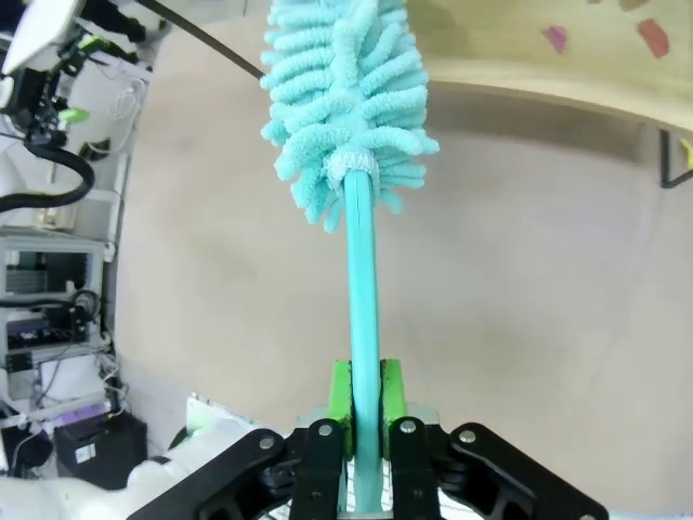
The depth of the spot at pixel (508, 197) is 380 millimetres.
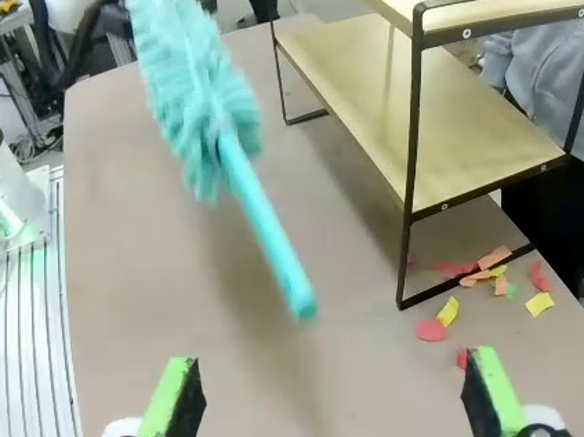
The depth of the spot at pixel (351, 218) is 652 millimetres.
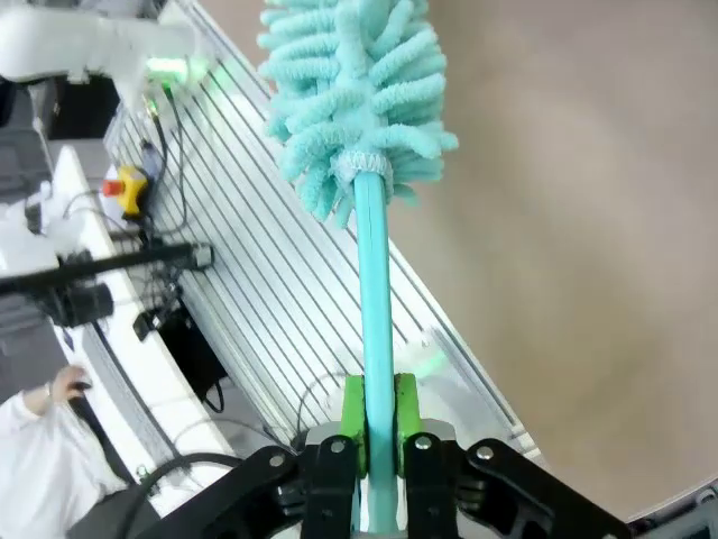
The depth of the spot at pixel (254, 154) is 607 millimetres.
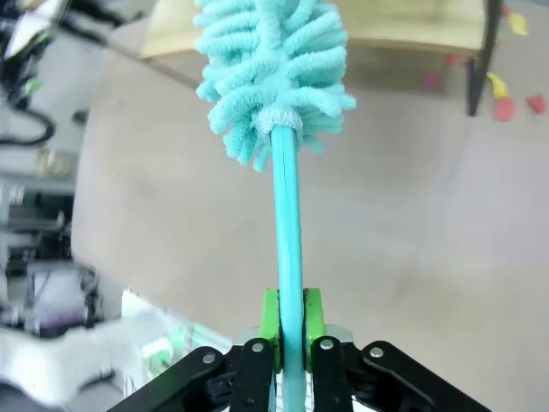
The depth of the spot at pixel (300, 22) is 137 millimetres.
